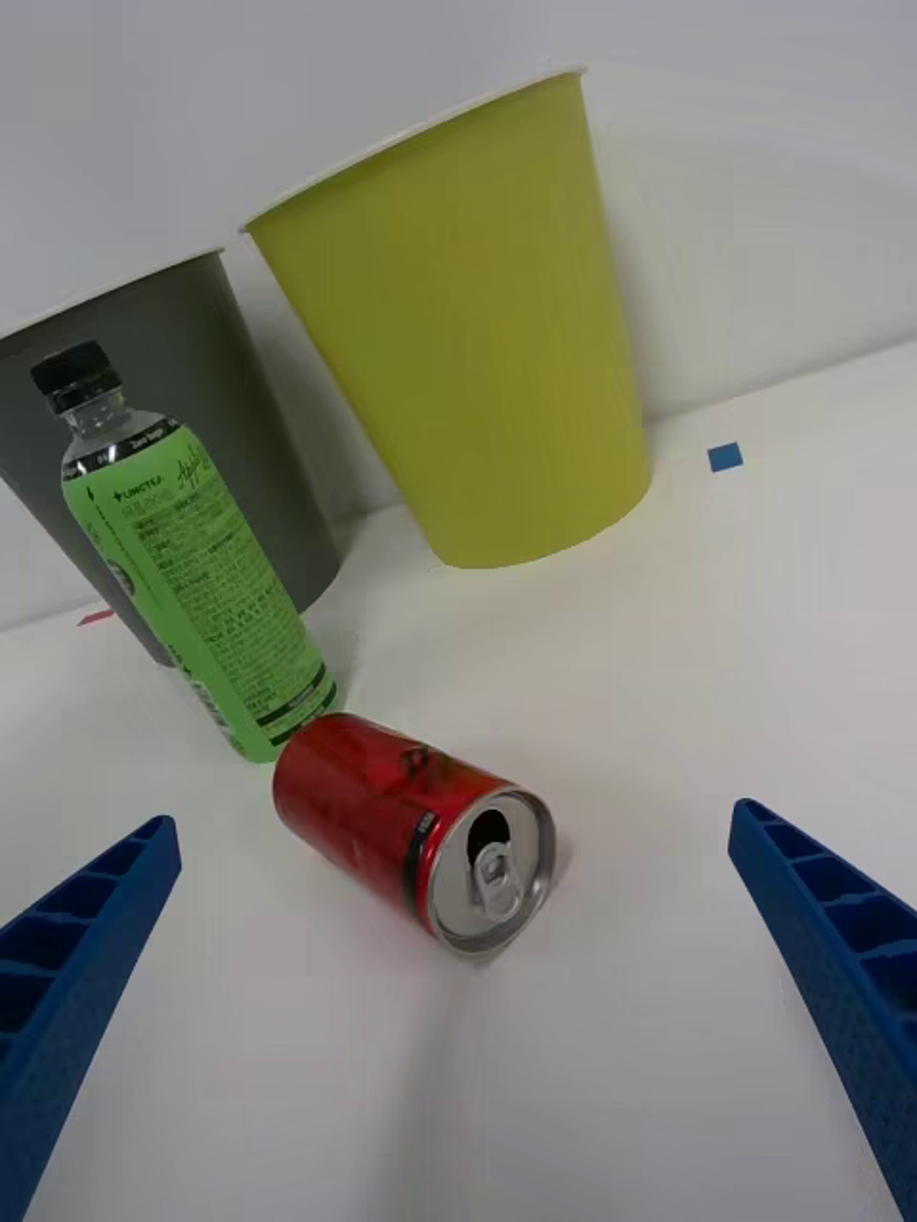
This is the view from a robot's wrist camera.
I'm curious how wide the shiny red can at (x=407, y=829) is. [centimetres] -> about 5.0 cm
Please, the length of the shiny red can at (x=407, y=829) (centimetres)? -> about 11.0 cm
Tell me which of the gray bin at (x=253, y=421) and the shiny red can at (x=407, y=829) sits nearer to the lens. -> the shiny red can
